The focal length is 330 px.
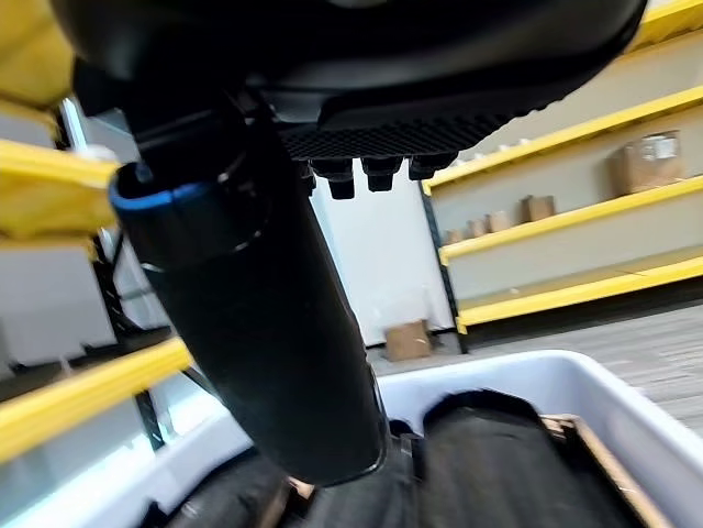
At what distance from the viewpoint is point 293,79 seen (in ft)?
0.172

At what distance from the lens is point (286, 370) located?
0.233 feet

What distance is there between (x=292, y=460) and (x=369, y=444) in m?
0.020

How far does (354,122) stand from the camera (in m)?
0.064

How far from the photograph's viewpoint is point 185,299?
6.1cm

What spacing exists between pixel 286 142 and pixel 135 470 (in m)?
0.479

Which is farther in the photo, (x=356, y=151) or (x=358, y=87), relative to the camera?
(x=356, y=151)

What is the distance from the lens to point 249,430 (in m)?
0.081

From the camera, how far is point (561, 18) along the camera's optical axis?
0.147 ft

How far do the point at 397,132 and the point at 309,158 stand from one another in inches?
1.01

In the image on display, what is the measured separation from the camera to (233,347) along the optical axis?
67 mm

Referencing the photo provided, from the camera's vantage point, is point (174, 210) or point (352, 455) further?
point (352, 455)

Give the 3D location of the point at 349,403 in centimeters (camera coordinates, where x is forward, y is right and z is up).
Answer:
(7.9, 0.0, -3.1)

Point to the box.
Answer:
(616, 396)

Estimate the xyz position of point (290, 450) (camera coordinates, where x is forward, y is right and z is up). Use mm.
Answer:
(83, -15, -45)

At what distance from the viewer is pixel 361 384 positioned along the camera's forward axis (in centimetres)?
8.1

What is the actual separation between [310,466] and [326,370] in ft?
0.107

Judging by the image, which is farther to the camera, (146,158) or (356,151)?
(356,151)
